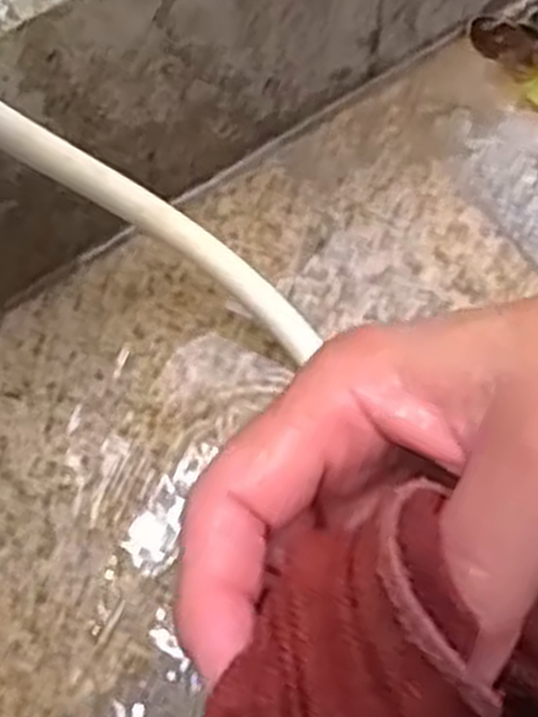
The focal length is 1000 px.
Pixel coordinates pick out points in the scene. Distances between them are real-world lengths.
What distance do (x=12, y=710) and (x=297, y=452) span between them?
1.124 ft

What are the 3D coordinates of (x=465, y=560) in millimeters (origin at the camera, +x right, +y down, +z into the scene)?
(36, 36, 192)

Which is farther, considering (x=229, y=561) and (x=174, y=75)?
(x=174, y=75)

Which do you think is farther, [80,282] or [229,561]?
[80,282]

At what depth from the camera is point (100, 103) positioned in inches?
17.89

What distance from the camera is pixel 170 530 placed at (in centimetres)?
51.4

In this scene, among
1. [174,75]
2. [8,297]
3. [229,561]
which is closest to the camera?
[229,561]

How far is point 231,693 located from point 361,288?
0.379 metres

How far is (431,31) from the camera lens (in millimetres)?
573

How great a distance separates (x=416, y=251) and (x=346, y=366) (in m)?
0.351

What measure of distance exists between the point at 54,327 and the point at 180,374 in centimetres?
7.7

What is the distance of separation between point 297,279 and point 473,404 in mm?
348

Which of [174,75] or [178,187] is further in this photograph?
[178,187]

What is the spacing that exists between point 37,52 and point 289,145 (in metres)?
0.214

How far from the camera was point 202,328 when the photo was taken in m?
0.552

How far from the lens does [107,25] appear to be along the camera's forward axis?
0.408 metres

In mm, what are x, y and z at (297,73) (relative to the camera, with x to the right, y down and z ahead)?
(16, -156, 532)

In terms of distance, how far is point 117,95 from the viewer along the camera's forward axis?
455 millimetres

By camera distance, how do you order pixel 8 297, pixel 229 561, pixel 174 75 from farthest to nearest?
pixel 8 297
pixel 174 75
pixel 229 561

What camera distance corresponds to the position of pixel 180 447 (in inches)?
20.86

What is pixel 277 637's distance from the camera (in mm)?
194

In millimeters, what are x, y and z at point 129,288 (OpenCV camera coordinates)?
(-79, -40, 561)

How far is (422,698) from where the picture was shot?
0.181 metres
